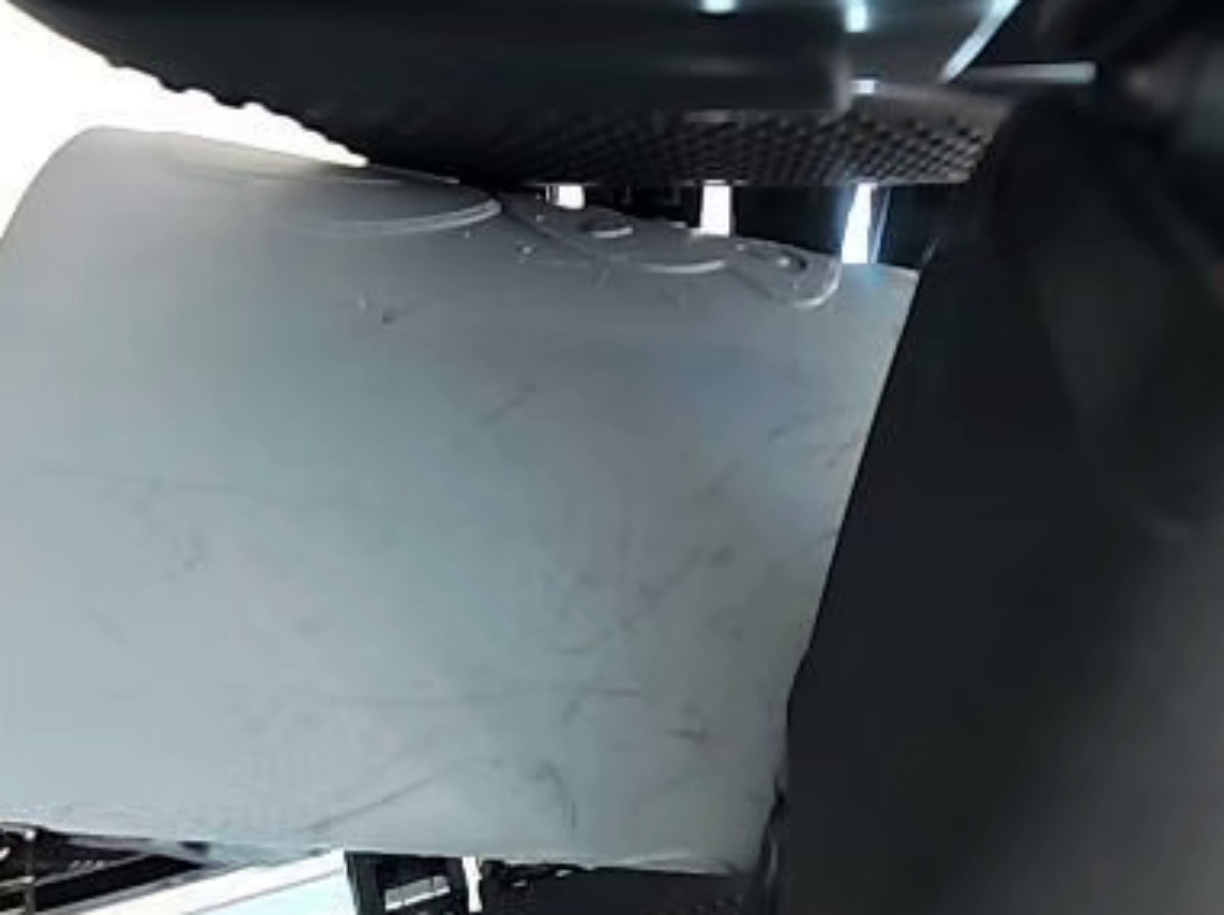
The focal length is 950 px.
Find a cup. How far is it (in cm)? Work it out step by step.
Pixel: (383, 557)
Edges: (342, 849), (456, 191)
Size in pixels = √((456 − 342)² + (849 − 191)²) = 668 px
Real size ≈ 6.4 cm
Depth = focal length × real size ÷ size in pixels = 950 × 6.4 ÷ 668 = 9.1 cm
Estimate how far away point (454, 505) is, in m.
0.088
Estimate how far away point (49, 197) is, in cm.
8.9
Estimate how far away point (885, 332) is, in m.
0.091
